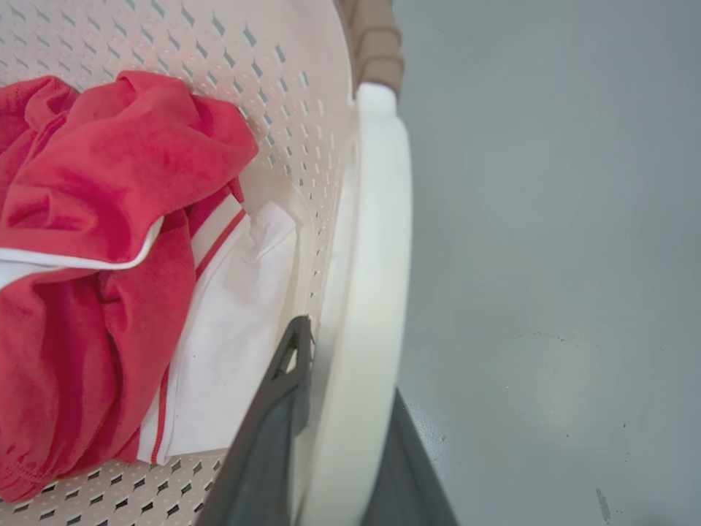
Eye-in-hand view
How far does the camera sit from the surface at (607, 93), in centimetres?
37.8 centimeters.

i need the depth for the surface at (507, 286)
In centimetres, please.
32.0 centimeters.

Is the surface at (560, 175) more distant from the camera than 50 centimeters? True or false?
False.

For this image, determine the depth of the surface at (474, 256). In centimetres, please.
31.5 centimeters.

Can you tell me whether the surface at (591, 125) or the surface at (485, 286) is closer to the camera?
The surface at (485, 286).

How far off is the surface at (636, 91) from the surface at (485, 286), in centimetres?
28.3 centimeters.

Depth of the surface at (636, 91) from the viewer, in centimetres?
40.2 centimeters.

